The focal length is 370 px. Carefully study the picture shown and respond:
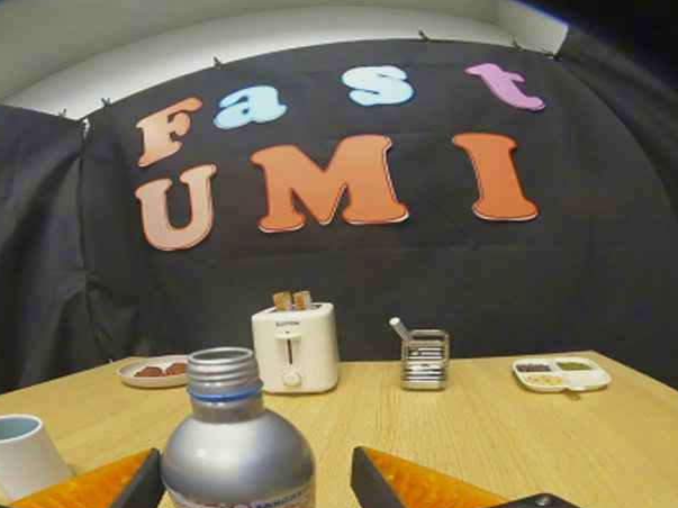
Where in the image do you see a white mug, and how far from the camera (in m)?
[14, 456], 0.168 m

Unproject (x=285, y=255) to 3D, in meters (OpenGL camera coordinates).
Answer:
(-0.135, -0.004, -0.923)

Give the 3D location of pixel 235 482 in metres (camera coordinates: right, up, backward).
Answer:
(-0.035, -0.098, -0.109)

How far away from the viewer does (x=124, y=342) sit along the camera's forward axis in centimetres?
97.4

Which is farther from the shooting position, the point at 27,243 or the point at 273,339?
the point at 27,243

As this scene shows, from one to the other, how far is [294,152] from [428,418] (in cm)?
77.7

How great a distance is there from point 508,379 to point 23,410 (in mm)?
883

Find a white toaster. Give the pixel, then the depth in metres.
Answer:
(295,346), 0.569 metres

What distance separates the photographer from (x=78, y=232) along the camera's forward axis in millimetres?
1018

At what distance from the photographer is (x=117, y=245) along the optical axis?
1014 mm

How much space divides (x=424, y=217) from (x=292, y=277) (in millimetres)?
366

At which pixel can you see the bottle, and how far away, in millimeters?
[240,471], 112 millimeters

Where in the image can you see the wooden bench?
(531, 447)

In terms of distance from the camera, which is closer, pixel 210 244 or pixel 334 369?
pixel 334 369

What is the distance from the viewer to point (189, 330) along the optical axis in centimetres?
97.3

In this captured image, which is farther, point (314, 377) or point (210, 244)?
point (210, 244)

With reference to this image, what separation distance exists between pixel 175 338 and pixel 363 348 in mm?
557

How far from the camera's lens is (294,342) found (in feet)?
1.87

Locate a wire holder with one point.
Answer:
(424,357)

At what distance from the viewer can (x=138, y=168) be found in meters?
1.04

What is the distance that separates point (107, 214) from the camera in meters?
1.01

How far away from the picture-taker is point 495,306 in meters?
0.82
